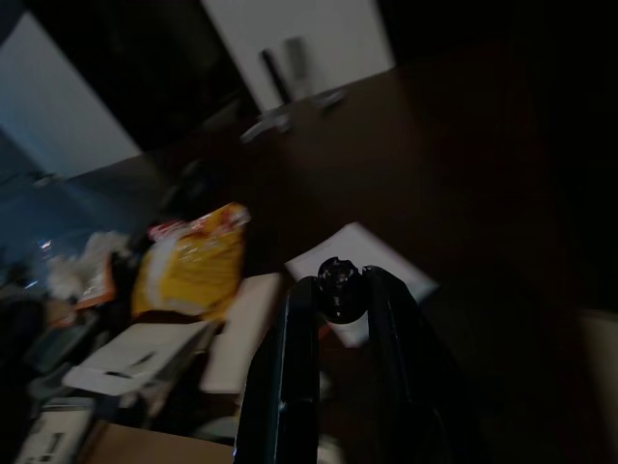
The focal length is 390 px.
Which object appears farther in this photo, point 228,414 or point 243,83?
point 243,83

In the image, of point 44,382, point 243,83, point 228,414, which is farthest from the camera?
point 243,83

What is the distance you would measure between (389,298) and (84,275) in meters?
0.36

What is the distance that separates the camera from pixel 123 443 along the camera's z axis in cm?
19.7

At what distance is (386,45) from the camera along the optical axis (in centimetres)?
58.2

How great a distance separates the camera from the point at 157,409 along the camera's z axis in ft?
0.74

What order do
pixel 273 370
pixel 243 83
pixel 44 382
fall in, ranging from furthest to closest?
pixel 243 83 → pixel 44 382 → pixel 273 370

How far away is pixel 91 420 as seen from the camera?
22.1 cm

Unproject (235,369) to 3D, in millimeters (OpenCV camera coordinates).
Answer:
(-42, 80, 220)

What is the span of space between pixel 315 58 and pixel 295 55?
3.8 centimetres

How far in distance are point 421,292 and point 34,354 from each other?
0.31m

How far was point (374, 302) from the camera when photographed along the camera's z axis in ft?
0.30

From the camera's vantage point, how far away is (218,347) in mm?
238

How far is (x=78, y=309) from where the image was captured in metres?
0.34

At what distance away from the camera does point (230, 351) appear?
0.23 metres

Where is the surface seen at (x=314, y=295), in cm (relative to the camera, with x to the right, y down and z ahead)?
(0.1, 1.8, 10.1)

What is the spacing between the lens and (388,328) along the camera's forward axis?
0.262 ft

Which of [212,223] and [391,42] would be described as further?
[391,42]

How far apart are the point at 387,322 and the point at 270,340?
1.01 inches

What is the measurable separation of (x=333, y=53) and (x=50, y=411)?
0.59 m

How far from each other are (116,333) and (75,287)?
0.09 m

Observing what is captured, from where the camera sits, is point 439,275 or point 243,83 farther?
point 243,83

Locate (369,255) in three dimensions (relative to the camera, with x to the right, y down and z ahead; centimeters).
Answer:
(3.7, 1.8, 24.8)
